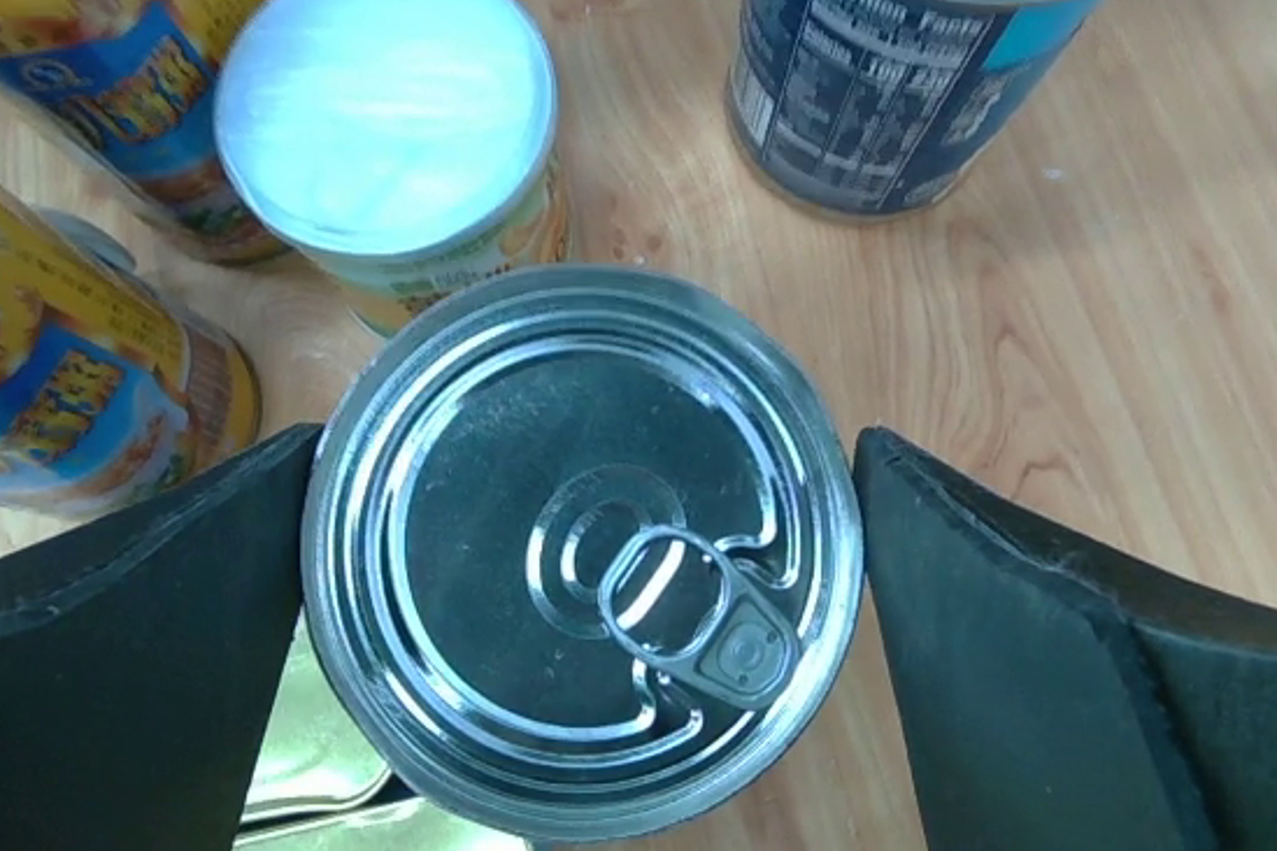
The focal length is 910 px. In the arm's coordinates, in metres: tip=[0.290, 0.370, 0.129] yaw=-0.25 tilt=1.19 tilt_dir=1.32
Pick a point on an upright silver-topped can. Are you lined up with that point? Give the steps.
Upright silver-topped can: pixel (582, 582)
Going straight down, the gripper lands at: (589, 450)
Gap right in the image ≈ -0.001 m
Gap up in the image ≈ -0.022 m
Image right, in the arm's axes = (cos(yaw), sin(yaw)) = (cos(-0.25), sin(-0.25)) = (0.969, -0.247)
Image up, in the arm's axes = (-sin(yaw), cos(yaw)) = (0.247, 0.969)
Move = gap right * image right + gap up * image up = -0.001 * (0.969, -0.247) + (-0.022) * (0.247, 0.969) = (-0.006, -0.021) m
Goal = tip + move = (0.290, 0.370) + (-0.006, -0.021) = (0.284, 0.349) m
Length of the move = sqrt((-0.006)^2 + (-0.021)^2) = 0.022 m
Lined up (within 0.02 m)? 0.022 >= 0.02, so no
